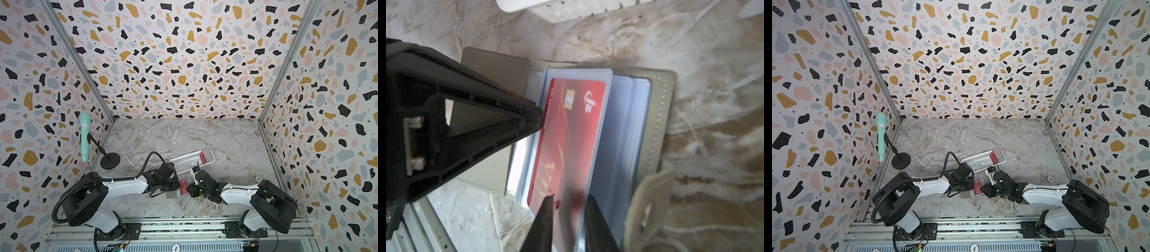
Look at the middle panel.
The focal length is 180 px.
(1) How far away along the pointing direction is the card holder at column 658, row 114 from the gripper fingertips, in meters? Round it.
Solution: about 0.02 m
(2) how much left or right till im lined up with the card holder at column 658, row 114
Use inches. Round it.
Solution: 2 in right
